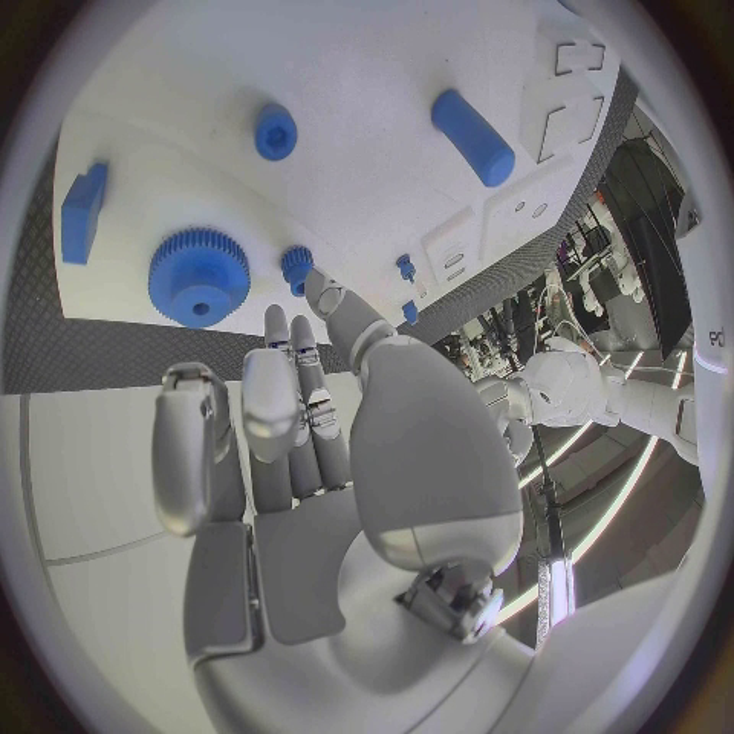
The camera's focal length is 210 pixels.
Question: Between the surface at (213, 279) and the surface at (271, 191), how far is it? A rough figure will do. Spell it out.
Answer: Forty-seven millimetres

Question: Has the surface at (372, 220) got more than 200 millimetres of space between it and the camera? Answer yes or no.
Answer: No

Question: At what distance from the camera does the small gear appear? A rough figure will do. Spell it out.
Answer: One hundred twenty-four millimetres

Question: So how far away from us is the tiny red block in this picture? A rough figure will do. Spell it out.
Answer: Tiny red block not found

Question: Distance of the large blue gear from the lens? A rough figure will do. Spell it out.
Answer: Eighty-three millimetres

